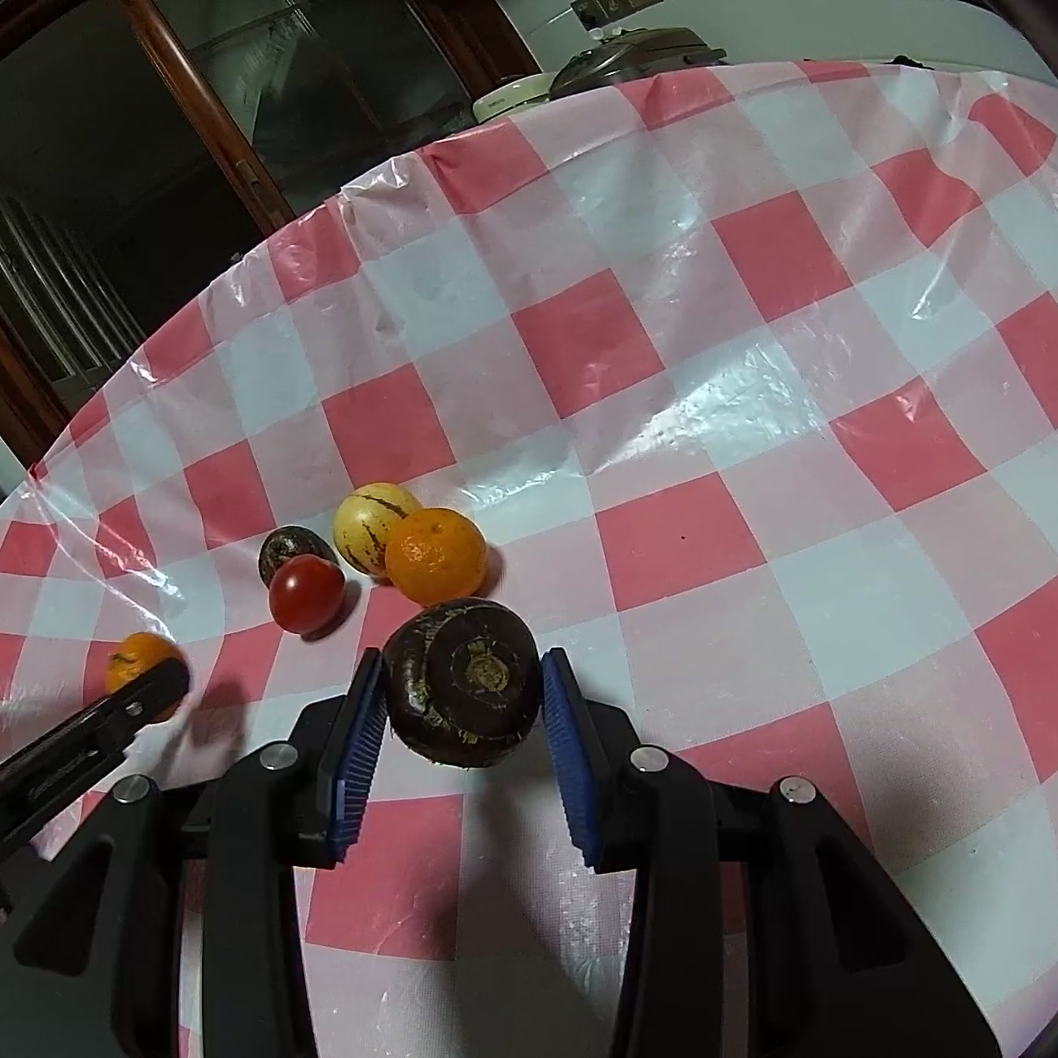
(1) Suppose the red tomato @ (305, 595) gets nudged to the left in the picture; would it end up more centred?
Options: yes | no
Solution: no
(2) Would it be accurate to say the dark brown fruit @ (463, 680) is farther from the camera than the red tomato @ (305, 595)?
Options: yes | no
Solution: no
